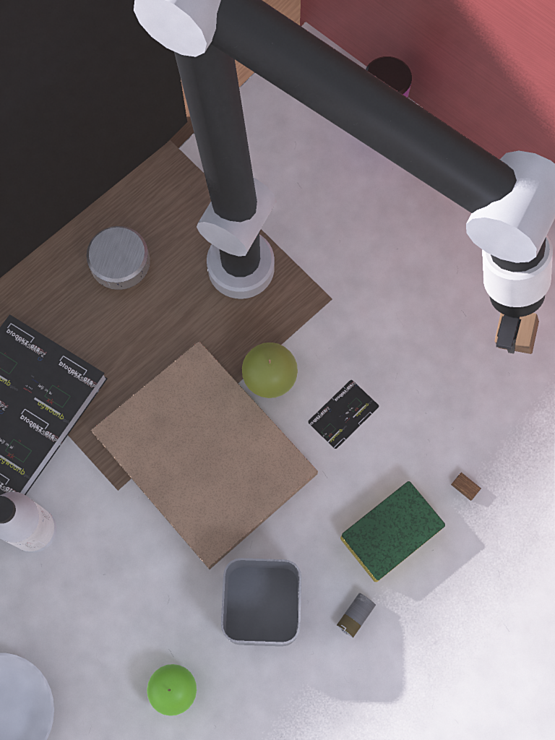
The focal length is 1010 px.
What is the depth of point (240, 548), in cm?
131.2
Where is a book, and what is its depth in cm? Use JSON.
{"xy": [37, 401], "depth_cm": 133.8}
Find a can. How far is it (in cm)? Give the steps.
Location: (118, 257)
Edges: (104, 229), (132, 286)
Size in the image = sqrt((132 - 104)^2 + (286 - 229)^2) = 64 px
True size ≈ 8.9 cm
Depth = focal length * true size / size in the image = 1010 * 8.9 / 64 = 140.5 cm
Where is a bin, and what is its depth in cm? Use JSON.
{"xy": [261, 602], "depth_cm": 128.8}
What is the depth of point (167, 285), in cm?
141.6
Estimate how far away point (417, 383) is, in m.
1.378
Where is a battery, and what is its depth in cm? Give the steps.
Location: (355, 615)
Edges: (344, 632), (367, 598)
Size in the image = sqrt((367 - 344)^2 + (632 - 598)^2) = 41 px
True size ≈ 5.1 cm
Depth = focal length * true size / size in the image = 1010 * 5.1 / 41 = 125.6 cm
